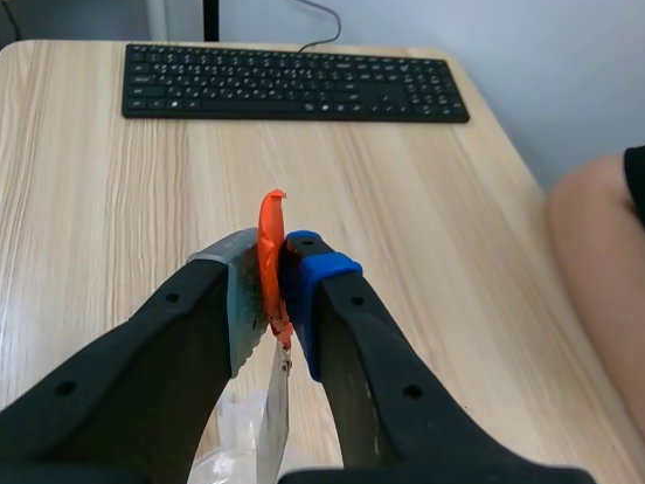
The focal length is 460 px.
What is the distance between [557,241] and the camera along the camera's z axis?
18.46 inches

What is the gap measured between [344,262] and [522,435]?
33.6cm

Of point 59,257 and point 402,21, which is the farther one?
point 402,21

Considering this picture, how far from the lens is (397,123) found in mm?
558

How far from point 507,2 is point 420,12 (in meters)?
0.12

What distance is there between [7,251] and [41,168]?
3.75 inches

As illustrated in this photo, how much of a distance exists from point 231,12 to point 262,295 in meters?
0.83

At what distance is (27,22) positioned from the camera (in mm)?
849

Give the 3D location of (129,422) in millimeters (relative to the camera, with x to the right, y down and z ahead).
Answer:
(-29, 27, 69)

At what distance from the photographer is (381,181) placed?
1.630 ft

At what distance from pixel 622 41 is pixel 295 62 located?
404mm

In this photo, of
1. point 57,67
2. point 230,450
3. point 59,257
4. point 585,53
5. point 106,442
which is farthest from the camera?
point 585,53

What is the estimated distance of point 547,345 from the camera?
413 mm

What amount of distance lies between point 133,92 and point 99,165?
10.0 cm

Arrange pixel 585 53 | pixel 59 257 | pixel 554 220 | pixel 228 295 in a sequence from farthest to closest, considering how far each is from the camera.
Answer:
pixel 585 53 → pixel 554 220 → pixel 59 257 → pixel 228 295

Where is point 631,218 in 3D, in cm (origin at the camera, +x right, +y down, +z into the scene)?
(28.2, -2.2, 41.2)

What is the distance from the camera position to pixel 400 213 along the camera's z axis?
47.5 cm

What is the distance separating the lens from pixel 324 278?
0.322ft

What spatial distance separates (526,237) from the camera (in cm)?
48.5

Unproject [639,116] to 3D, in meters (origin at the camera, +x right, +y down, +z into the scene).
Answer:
(0.420, -0.167, 0.596)

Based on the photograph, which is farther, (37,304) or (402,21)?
(402,21)

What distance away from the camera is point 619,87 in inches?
23.00
